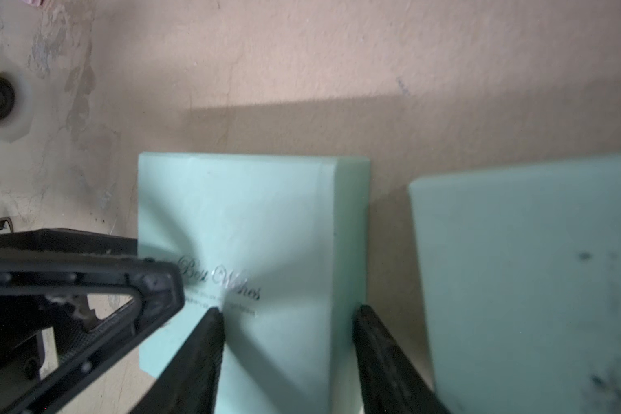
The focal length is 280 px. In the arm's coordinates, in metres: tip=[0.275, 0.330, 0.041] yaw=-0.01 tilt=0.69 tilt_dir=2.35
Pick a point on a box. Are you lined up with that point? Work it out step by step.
Box: pixel (239, 226)
Spot straight below the gripper: (288, 329)
Gap right in the picture ≈ -0.013 m
Gap up in the picture ≈ 0.034 m
Picture right, in the arm's axes = (cos(yaw), sin(yaw)) = (cos(-0.01), sin(-0.01)) = (1.000, -0.010)
Picture up, in the arm's axes = (-sin(yaw), cos(yaw)) = (0.010, 1.000)
Move = gap right · picture right + gap up · picture up = -0.013 · (1.000, -0.010) + 0.034 · (0.010, 1.000) = (-0.013, 0.034) m
Goal = tip + move = (0.275, 0.330) + (-0.013, 0.034) = (0.262, 0.364) m
Distance to move = √((-0.013)² + 0.034²) = 0.036 m
Lined up (within 0.02 m)? 0.036 ≥ 0.02, so no
